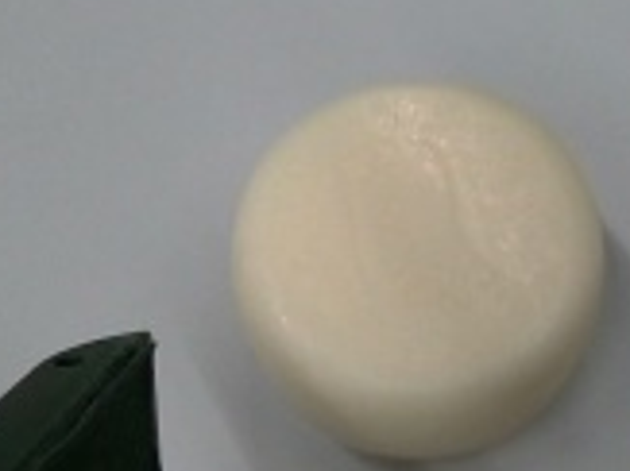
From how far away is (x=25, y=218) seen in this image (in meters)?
0.20

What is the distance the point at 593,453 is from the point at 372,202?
66 millimetres

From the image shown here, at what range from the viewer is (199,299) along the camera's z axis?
182 mm

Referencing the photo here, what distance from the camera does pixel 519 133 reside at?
0.15 meters

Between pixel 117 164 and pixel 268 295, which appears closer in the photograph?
pixel 268 295

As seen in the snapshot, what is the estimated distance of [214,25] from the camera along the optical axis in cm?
21.1

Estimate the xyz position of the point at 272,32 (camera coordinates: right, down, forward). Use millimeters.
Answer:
(-9, -48, 207)

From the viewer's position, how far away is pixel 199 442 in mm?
168

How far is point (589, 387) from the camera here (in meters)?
0.16

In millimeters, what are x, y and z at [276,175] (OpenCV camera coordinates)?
(-6, -10, 152)

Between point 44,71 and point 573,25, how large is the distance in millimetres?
126

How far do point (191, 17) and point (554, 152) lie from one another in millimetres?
104

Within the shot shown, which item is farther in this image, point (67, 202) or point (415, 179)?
point (67, 202)

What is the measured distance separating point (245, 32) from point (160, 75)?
23mm

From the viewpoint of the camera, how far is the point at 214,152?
0.644 feet

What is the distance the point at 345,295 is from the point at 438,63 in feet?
0.26

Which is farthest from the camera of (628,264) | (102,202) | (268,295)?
(102,202)

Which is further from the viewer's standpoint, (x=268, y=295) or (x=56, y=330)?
(x=56, y=330)

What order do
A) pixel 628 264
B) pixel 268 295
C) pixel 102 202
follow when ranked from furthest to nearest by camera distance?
pixel 102 202
pixel 628 264
pixel 268 295

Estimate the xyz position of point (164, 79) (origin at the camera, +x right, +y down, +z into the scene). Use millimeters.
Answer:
(-35, -36, 206)

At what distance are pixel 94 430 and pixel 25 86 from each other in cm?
14.8

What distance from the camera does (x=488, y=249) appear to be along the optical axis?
0.14 m

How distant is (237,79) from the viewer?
0.20 metres
